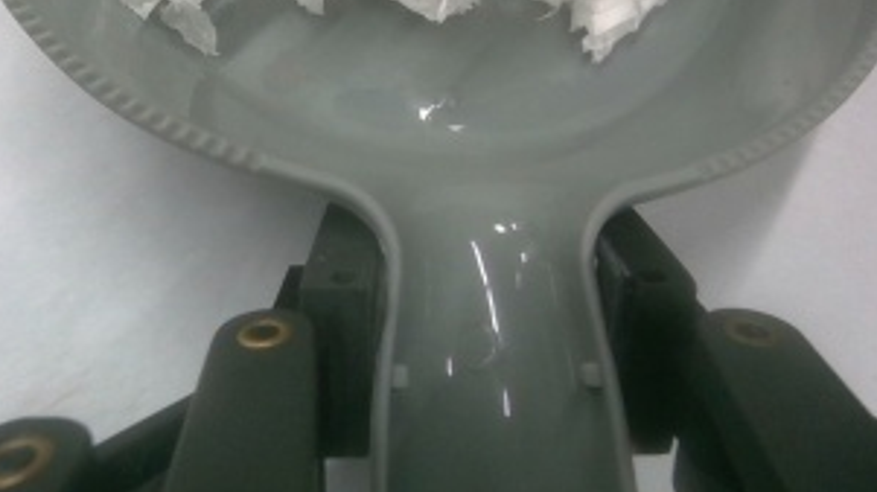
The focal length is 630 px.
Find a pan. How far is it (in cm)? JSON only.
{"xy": [485, 141], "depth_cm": 11.6}
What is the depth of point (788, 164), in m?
0.150
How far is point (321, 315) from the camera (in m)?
0.073
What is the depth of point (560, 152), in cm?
11.1
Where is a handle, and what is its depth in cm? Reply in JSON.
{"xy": [499, 426], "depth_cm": 7.0}
